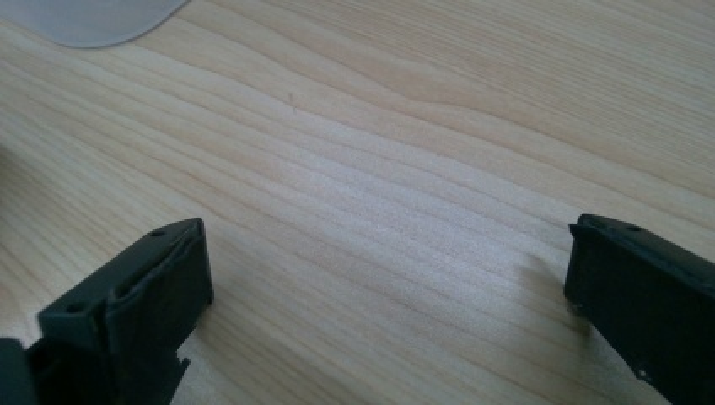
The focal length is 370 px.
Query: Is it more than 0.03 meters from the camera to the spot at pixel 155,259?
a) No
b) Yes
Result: b) Yes
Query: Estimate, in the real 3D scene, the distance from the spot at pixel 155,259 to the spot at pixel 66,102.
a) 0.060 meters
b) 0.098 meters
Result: b) 0.098 meters
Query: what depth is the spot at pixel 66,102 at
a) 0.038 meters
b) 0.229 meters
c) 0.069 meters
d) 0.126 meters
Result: d) 0.126 meters
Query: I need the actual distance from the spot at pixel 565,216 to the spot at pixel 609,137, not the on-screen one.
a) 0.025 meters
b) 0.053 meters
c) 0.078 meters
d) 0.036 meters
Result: d) 0.036 meters
